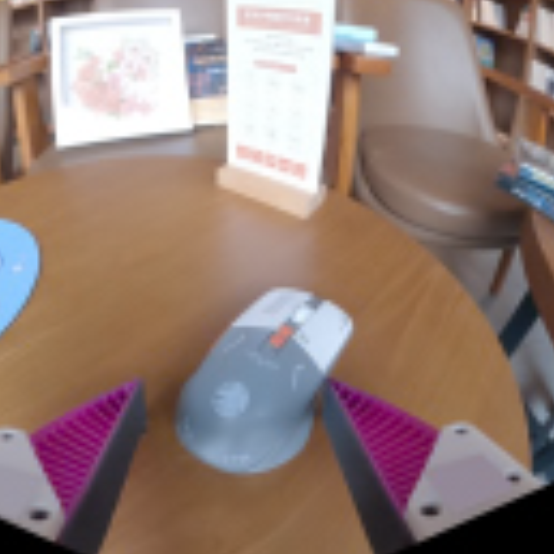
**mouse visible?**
yes

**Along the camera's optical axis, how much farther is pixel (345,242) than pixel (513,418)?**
4.9 inches

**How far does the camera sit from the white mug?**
not found

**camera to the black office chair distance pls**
not found

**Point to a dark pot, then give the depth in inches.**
can't see any dark pot

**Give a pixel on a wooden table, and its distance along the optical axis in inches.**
(143,259), 11.3 inches

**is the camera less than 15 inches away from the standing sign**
yes

